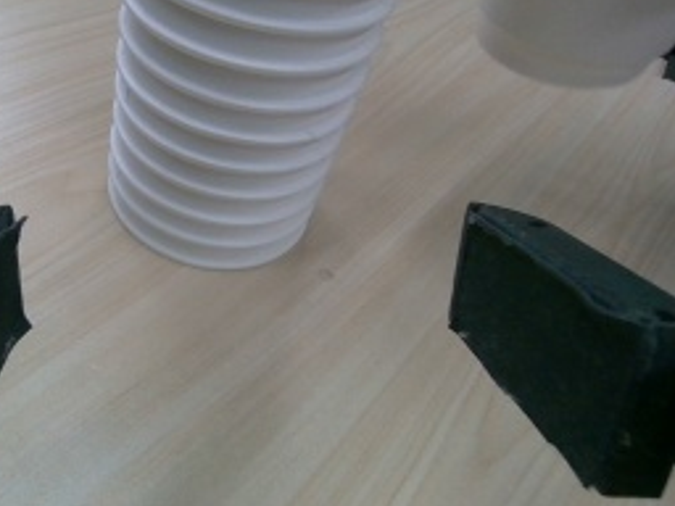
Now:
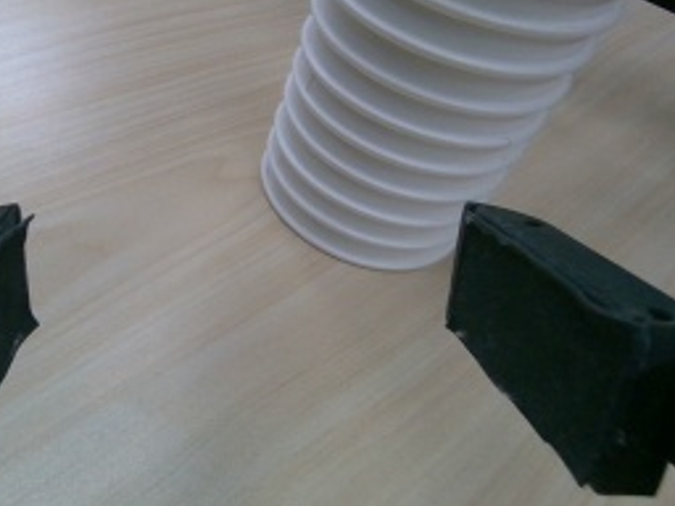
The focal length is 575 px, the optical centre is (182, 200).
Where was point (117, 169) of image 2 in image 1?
out of view
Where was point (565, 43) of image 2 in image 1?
[344, 43]
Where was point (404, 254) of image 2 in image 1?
[247, 252]
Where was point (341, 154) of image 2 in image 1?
[167, 160]
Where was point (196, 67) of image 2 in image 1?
[59, 80]
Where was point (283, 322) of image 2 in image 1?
[124, 330]
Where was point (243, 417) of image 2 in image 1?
[74, 430]
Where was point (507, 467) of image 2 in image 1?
[335, 452]
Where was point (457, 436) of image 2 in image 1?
[289, 426]
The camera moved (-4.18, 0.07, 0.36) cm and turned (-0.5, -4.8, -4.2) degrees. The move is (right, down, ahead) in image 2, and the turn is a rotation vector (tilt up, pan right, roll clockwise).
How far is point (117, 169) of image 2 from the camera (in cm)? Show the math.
Same point in image 1: out of view, so can't triangulate
Estimated depth ≈ 24.0 cm
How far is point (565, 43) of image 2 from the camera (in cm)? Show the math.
Same point in image 1: (344, 43)
Lens distortion: small
Corrected for the turn = (344, 43) rotated by (0.5, 4.8, 4.2) degrees = (410, 47)
Parallax in x = 410 − 565 = -155 px
Pixels from centre = 410 − 182 = 228 px
Depth = (focal length × move right − pixels from centre × move ahead) / parallax = (575 × (-4.18) − 228 × 0.36) / (-155) = (-2403.5 − 82.08) / (-155) = -2485.58 / (-155) = 16.0 cm
